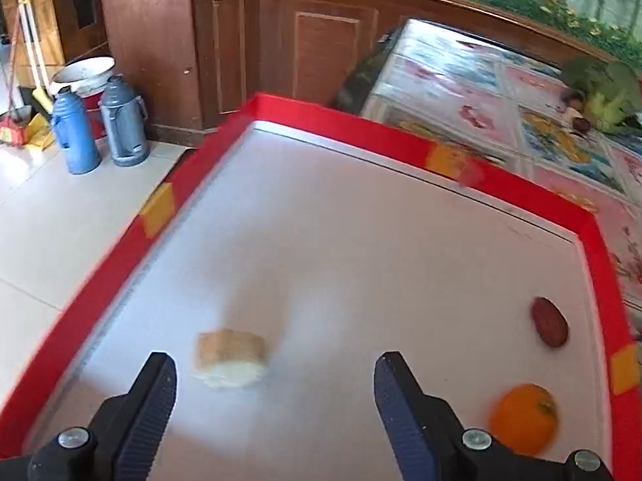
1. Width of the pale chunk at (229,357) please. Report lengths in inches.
1.1in.
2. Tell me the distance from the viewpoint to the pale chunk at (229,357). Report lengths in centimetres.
14.5cm.
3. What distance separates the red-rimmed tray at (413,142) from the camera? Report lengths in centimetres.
24.5cm.
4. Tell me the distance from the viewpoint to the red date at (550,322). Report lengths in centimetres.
17.6cm.
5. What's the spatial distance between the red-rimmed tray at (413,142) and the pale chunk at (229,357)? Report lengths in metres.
0.185m.
